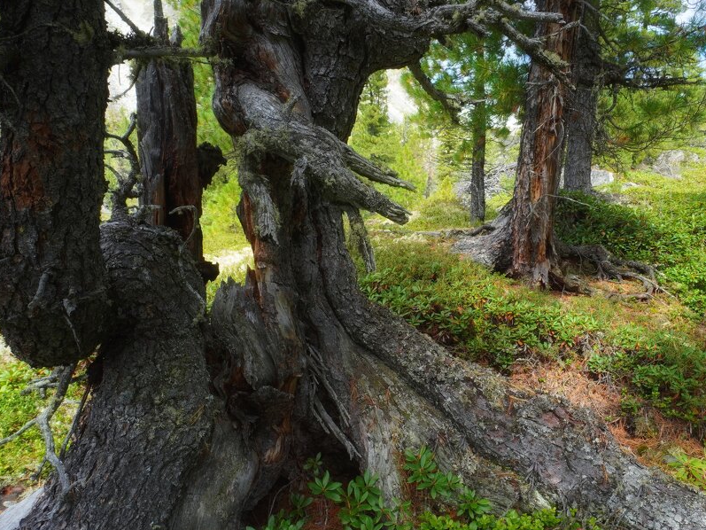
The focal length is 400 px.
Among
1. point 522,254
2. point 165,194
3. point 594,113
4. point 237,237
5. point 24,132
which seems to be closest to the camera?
point 24,132

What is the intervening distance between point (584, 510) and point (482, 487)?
682 mm

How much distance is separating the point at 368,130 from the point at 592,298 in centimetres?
1317

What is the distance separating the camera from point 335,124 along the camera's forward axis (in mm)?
3093

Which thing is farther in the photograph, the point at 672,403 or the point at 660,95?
the point at 660,95

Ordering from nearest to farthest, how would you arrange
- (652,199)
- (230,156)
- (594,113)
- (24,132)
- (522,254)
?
1. (24,132)
2. (230,156)
3. (522,254)
4. (594,113)
5. (652,199)

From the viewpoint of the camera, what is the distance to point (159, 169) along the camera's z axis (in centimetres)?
293

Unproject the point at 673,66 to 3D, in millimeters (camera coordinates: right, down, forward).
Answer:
(4866, -2983, 5697)

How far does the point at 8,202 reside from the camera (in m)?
1.75

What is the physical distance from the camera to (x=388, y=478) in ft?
8.81

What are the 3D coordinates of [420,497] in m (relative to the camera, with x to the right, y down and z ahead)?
(0.48, 1.62, 2.59)

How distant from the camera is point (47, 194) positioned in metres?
1.73

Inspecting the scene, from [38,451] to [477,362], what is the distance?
4.36 m

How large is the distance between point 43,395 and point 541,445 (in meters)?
3.43

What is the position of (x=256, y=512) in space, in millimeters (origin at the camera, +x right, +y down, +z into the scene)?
(-663, 1763, 2776)

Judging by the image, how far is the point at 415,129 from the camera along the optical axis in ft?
54.0

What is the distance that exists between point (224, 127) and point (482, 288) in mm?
3354

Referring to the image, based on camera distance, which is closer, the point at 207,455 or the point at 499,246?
the point at 207,455

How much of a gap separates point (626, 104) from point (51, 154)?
982 centimetres

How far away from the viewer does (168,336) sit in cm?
239

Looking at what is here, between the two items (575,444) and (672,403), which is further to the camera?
(672,403)

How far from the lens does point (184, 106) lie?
2959 mm

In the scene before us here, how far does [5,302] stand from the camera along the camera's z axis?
1.82 meters
